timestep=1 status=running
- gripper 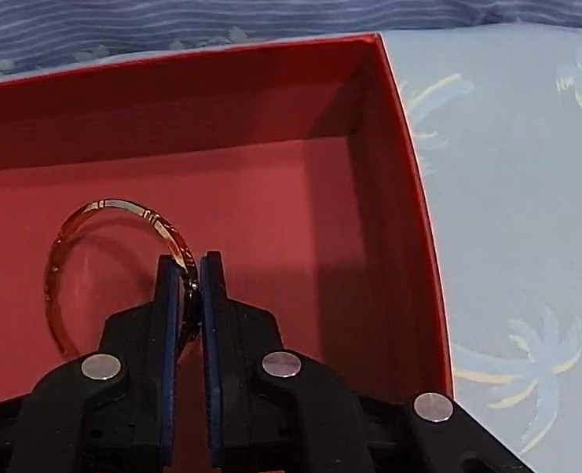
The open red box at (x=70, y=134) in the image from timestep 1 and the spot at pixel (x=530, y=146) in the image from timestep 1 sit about 15.9 cm from each other.
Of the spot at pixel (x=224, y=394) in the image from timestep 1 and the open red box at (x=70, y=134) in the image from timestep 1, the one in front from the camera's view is the spot at pixel (x=224, y=394) in the image from timestep 1.
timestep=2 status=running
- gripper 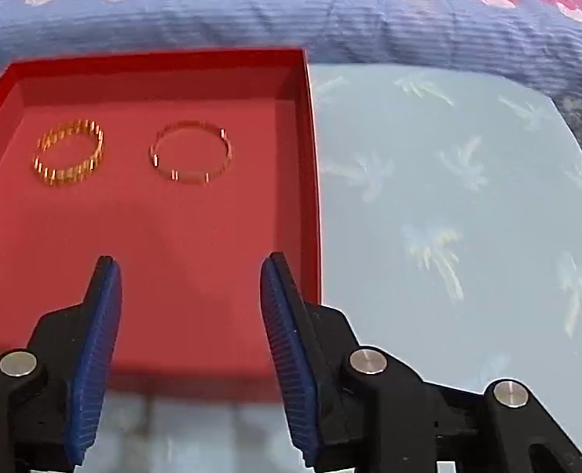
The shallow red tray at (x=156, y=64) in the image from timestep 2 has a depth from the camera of 34.1 cm.
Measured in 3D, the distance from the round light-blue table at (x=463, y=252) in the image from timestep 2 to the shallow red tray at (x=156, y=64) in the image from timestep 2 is 25.7 cm.
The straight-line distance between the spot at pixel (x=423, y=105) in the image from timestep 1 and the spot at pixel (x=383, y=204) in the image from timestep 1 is 4.5 cm.
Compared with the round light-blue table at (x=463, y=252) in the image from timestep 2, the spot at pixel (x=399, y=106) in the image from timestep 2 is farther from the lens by 7.9 cm.
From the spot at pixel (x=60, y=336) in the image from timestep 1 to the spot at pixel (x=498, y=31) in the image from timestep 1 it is 20.0 cm.
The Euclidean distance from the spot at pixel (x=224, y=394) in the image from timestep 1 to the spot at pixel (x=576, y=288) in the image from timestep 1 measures 12.4 cm.
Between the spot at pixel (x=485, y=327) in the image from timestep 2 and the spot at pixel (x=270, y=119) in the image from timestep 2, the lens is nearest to the spot at pixel (x=485, y=327) in the image from timestep 2.
